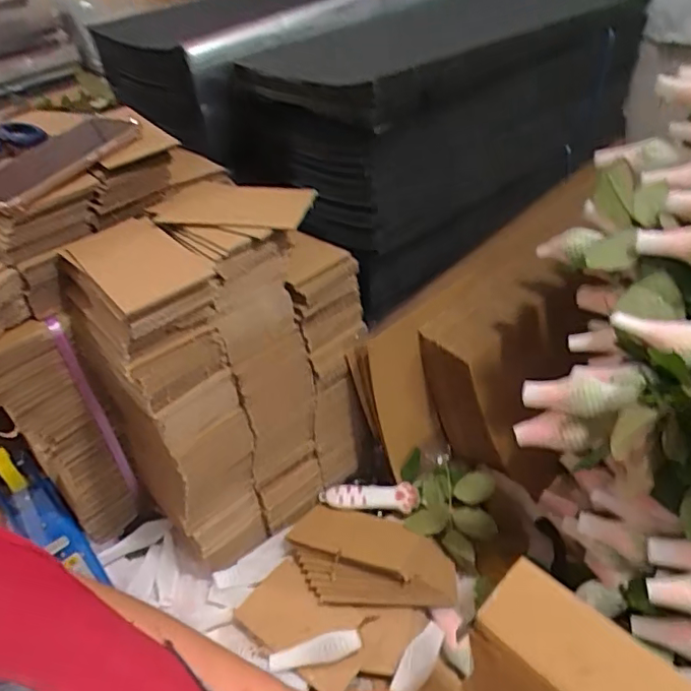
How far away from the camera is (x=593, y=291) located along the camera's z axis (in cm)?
53.0

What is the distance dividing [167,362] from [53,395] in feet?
0.544

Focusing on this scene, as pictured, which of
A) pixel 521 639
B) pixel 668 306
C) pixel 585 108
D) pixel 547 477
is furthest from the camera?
pixel 585 108

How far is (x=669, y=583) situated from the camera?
1.450 ft

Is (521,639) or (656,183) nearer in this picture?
(521,639)

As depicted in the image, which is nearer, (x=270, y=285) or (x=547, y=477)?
(x=270, y=285)

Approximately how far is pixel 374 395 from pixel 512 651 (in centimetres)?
33.6

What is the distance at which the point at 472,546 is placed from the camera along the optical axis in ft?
2.036

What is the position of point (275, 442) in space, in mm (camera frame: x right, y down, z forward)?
(-73, 102, 606)

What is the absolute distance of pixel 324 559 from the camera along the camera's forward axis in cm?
61.4

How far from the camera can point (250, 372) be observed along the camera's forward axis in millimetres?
547

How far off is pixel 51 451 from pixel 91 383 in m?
0.086

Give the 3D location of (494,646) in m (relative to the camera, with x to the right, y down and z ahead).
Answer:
(0.100, 0.203, 0.388)

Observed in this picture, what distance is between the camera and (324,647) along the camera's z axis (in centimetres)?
54.6

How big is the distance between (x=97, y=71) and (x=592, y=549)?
0.786 m

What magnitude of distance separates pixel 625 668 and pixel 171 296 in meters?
0.405

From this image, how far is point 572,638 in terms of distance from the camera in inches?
14.58

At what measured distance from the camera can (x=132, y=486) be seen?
0.681 m

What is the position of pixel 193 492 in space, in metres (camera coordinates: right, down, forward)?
(-0.148, 0.143, 0.562)

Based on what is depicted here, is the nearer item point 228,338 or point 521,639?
point 521,639

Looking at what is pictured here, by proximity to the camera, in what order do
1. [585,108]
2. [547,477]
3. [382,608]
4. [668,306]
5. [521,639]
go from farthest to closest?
[585,108] → [547,477] → [382,608] → [668,306] → [521,639]

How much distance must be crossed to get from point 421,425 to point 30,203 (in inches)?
19.11

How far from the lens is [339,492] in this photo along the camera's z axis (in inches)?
27.08
